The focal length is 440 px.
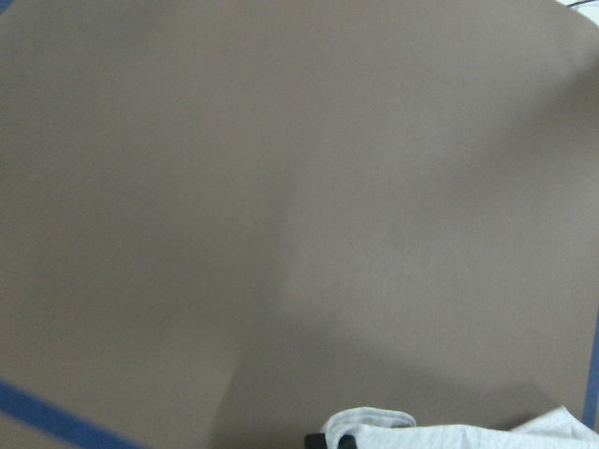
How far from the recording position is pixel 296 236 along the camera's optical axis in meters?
0.23

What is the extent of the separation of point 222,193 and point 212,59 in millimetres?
80

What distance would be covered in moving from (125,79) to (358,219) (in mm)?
145

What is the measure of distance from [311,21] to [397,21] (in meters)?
0.06

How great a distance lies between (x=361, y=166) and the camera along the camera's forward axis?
0.842ft

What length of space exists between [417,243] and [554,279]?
101 mm

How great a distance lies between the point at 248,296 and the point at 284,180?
6.7 cm

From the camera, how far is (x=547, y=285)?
0.904 ft

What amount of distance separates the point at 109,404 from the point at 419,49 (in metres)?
0.28

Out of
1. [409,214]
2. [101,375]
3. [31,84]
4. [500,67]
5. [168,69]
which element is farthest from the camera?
[500,67]

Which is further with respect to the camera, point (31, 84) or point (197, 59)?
point (197, 59)

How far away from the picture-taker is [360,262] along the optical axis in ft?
0.78

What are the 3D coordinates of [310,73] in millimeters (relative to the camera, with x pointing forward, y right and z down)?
(263, 6, -93)

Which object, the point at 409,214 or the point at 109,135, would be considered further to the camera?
the point at 409,214

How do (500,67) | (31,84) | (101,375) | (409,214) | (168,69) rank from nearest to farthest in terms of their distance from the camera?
(101,375), (31,84), (168,69), (409,214), (500,67)

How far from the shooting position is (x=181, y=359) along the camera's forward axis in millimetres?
199

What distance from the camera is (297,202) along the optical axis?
0.779 ft

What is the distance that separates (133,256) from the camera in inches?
8.04

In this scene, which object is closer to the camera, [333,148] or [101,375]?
[101,375]

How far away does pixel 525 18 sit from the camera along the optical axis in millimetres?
339

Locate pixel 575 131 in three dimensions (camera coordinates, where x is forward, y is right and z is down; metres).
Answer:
(0.323, 0.205, -0.071)

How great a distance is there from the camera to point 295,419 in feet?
0.68

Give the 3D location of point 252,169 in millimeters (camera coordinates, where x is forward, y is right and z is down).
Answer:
(235, -26, -31)
